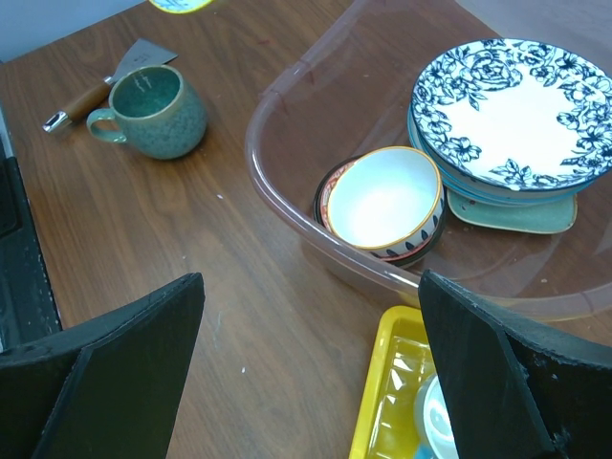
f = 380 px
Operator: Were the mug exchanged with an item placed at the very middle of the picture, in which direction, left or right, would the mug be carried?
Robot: Right.
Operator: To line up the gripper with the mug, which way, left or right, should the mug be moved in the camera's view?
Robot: Right.
